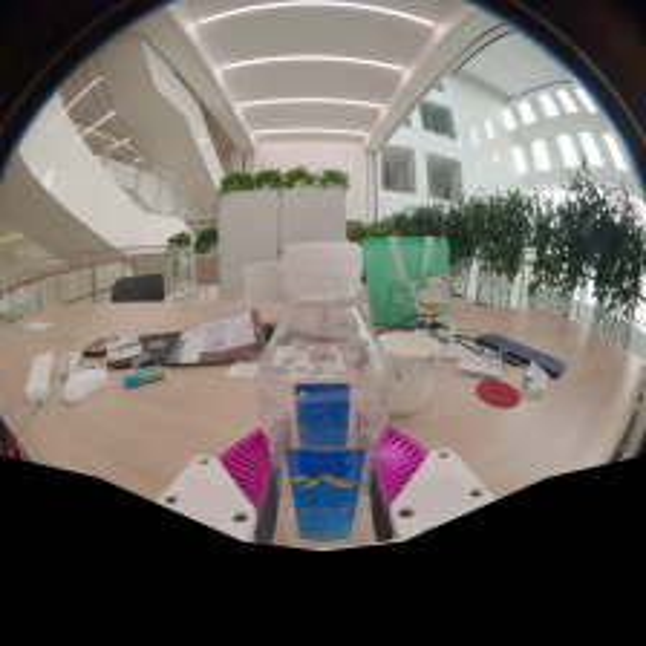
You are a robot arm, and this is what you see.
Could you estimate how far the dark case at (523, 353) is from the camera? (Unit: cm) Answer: That's 46.6 cm.
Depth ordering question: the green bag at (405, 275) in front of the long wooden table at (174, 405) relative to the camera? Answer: no
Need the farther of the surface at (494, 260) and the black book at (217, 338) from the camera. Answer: That would be the surface at (494, 260).
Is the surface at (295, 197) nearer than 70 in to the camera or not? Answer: no
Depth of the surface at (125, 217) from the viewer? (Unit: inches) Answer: Roughly 113.3 in from the viewpoint.
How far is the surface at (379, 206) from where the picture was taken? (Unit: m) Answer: Roughly 6.663 m.
